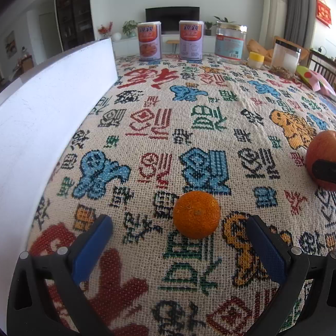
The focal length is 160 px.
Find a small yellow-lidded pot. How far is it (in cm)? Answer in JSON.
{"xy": [256, 59], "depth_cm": 33.2}
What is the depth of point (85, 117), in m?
0.195
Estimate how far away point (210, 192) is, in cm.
12.6
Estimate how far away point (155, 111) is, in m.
0.196
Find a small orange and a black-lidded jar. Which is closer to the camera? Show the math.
Small orange: at (196, 215), depth ≈ 9.1 cm
Black-lidded jar: at (285, 59), depth ≈ 30.2 cm
Depths: 9.1 < 30.2
Closer: small orange
